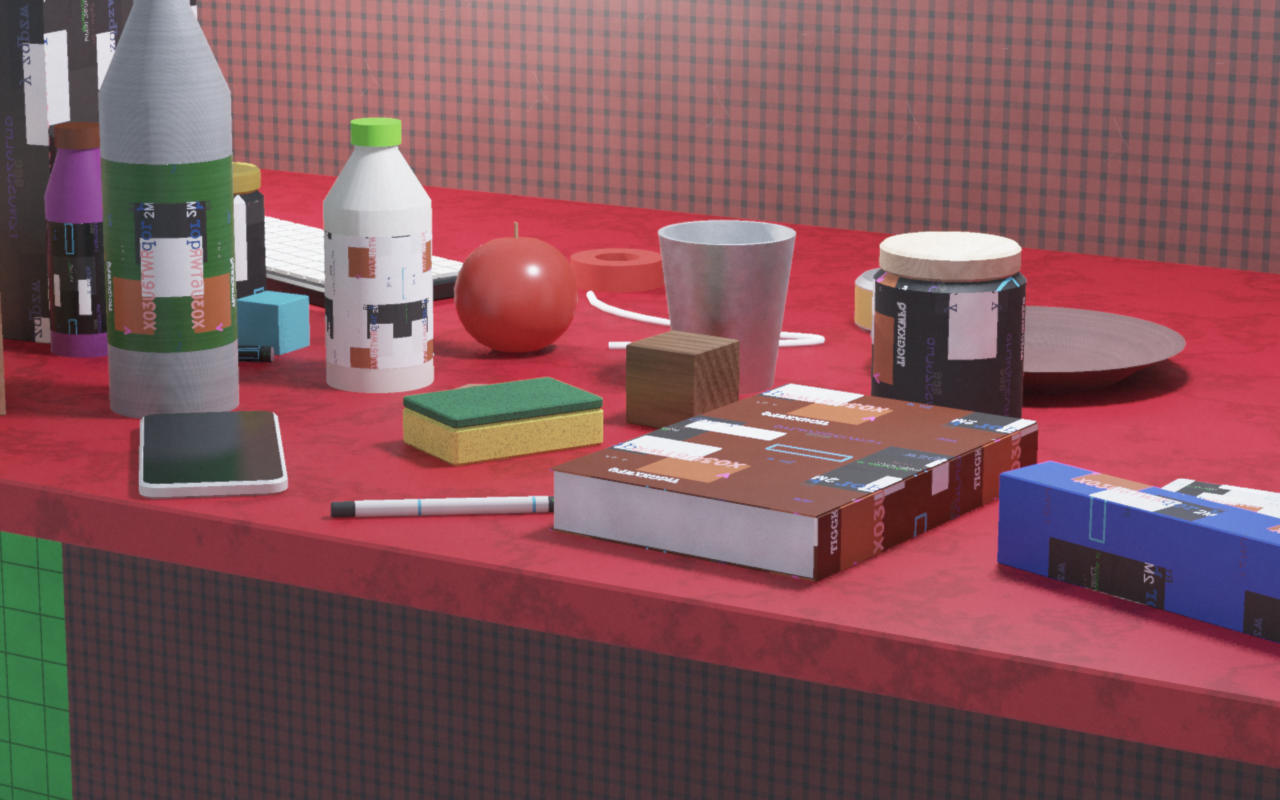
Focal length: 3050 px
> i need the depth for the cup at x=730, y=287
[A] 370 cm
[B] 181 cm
B
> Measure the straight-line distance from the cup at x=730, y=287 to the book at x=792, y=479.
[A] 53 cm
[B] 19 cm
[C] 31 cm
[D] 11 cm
C
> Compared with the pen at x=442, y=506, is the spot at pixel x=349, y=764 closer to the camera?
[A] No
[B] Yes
A
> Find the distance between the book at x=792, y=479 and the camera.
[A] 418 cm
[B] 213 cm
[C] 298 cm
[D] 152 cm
D
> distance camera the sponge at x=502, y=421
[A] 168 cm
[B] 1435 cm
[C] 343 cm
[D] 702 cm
A
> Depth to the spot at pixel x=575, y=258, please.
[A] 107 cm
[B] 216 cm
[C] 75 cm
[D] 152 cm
B
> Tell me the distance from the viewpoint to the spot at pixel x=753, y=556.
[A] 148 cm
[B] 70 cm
A
